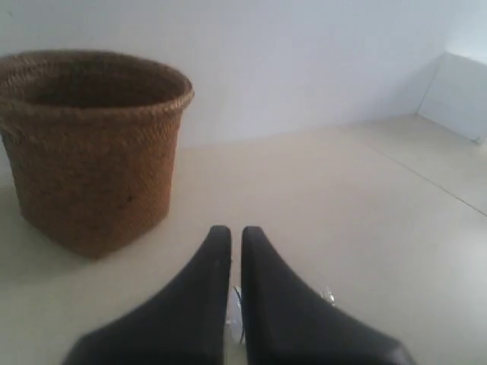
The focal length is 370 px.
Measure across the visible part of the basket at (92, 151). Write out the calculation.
Real size ≈ 31.4 cm
Edges: (97, 51), (97, 258)
Size in the image = 258 - 51 = 207 px
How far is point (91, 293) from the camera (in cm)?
47.5
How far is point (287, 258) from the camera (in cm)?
57.1
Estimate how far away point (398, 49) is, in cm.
99.9
